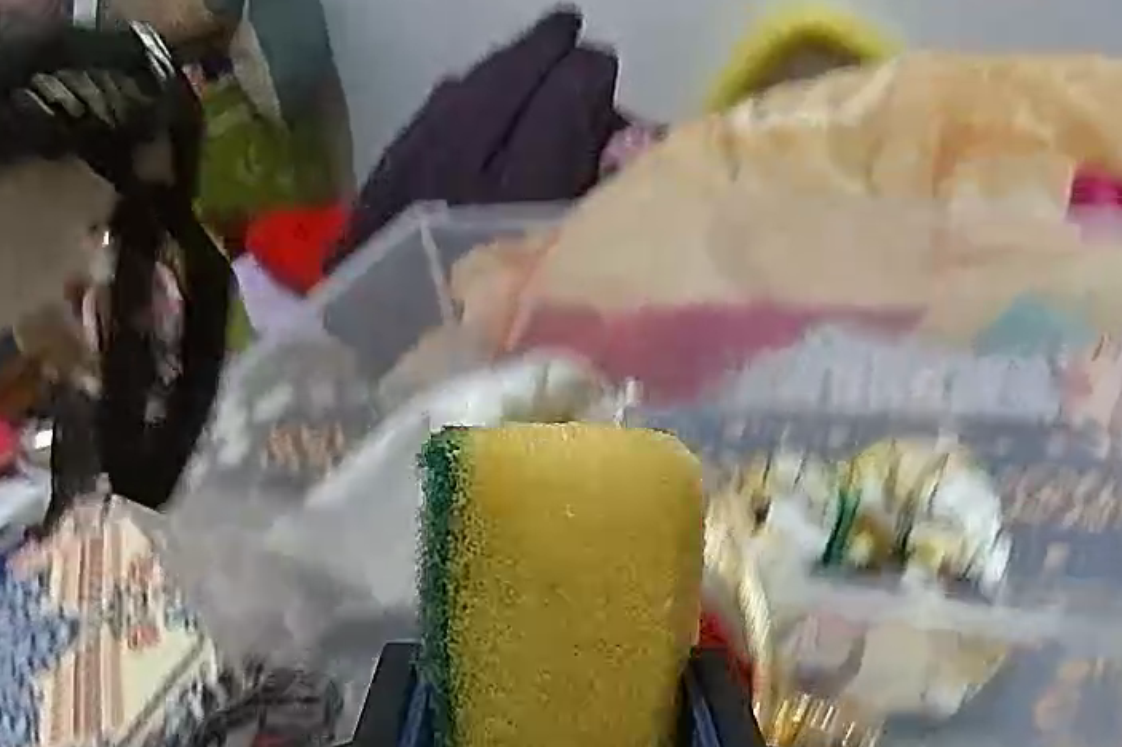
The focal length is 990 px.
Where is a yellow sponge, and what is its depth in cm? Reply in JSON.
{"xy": [561, 537], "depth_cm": 10.0}
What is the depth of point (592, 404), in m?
0.290
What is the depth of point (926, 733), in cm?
17.1
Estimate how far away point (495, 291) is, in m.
0.360
